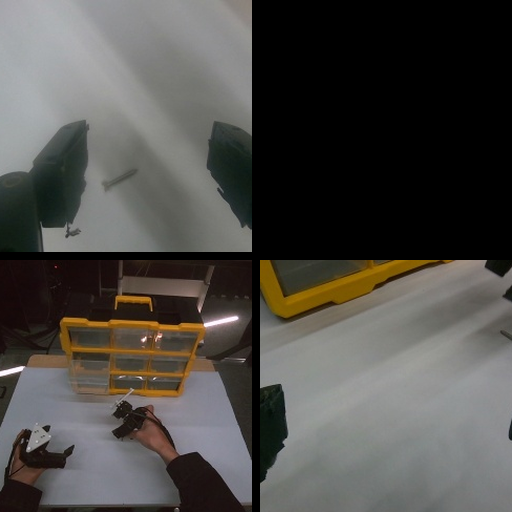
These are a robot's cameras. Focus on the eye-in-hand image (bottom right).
### Please tell me the depth of pixel (467, 367) as seen from the camera. Use m.
Approx. 0.211 meters.

### Not the pixel distance, the real one: how far is pixel (485, 277) from pixel (371, 322) in m?
Approx. 0.186 meters.

### Tell me the distance from the viewpoint to pixel (371, 322). Use m.
Approx. 0.259 meters.

### Is pixel (387, 308) at less than 0.2 meters from the camera? Yes or no?
No.

